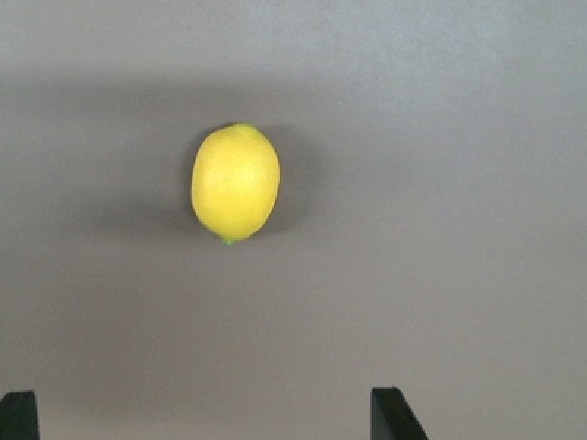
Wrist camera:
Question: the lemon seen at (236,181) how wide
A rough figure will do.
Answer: 6 cm.

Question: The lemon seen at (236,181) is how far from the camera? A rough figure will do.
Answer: 38 cm.

